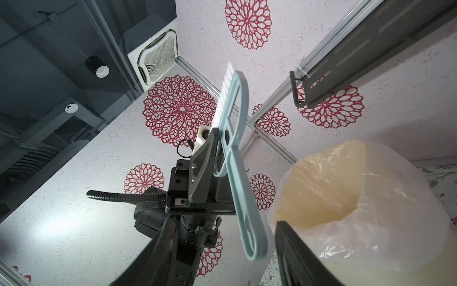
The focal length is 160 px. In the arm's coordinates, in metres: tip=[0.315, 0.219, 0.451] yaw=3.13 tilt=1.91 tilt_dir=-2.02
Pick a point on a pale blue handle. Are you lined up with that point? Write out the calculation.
Pale blue handle: at (252, 235)
Spot straight below the gripper: (241, 245)
Offset right in the picture ~ 0.009 m
Offset up in the picture ~ -0.005 m (measured in the arm's xy plane; from this camera angle, the point appears above the landing spot)
Picture right, in the arm's axes = (cos(yaw), sin(yaw)) = (cos(3.13), sin(3.13)) = (-1.000, 0.012)
Picture up, in the arm's axes = (-sin(yaw), cos(yaw)) = (-0.012, -1.000)
Move = offset right * picture right + offset up * picture up = 0.009 * (-1.000, 0.012) + (-0.005) * (-0.012, -1.000) = (-0.009, 0.005) m
Goal = tip + move = (0.315, 0.219) + (-0.009, 0.005) = (0.306, 0.224) m
Distance to move = sqrt((-0.009)**2 + 0.005**2) = 0.010 m
Lined up (within 0.02 m)? 0.010 < 0.02, so yes
